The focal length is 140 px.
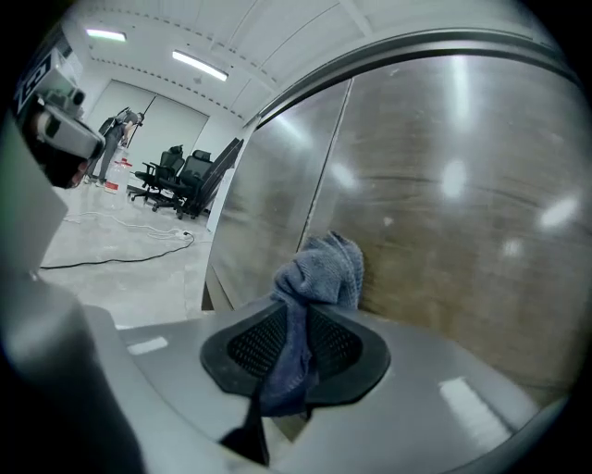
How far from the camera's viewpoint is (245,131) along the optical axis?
2987mm

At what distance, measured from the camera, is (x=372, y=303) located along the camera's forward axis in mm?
83

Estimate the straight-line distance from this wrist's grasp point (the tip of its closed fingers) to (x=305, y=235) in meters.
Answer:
0.064

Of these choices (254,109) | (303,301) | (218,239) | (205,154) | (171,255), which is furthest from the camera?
(254,109)

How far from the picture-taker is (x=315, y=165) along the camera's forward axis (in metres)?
0.155

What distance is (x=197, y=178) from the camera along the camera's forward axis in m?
1.545

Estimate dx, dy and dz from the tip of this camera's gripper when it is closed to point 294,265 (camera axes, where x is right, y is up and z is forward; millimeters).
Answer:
(3, 29, 2)

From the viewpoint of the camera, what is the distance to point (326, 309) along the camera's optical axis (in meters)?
0.087

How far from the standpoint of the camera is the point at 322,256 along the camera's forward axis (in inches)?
4.10

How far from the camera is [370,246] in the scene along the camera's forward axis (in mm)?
94

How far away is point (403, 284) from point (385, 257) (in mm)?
21

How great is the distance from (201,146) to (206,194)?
1672 millimetres

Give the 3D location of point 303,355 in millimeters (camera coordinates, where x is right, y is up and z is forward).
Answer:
(3, -101, 94)

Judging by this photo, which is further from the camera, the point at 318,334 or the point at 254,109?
the point at 254,109

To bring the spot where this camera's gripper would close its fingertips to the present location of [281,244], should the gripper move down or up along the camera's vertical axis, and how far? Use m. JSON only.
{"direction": "up", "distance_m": 0.041}

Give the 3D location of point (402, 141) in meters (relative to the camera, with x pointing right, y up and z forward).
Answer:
(0.085, 0.078, 0.087)

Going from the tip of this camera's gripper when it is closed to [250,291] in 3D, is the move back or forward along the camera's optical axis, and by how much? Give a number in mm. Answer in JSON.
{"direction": "forward", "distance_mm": 86}

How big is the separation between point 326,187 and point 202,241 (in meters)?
1.339

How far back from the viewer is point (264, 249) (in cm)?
19.1

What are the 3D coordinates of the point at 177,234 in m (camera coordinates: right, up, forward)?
(-1.032, 0.001, 0.944)

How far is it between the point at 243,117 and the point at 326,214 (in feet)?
14.505

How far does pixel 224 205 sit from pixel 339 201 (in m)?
0.394

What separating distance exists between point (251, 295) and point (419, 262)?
0.202 meters

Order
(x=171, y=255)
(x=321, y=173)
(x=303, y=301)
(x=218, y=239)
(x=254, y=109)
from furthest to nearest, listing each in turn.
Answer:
(x=254, y=109) → (x=171, y=255) → (x=218, y=239) → (x=321, y=173) → (x=303, y=301)

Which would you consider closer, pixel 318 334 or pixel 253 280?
pixel 318 334

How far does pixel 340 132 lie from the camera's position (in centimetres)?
13.8

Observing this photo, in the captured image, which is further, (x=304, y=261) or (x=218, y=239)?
(x=218, y=239)
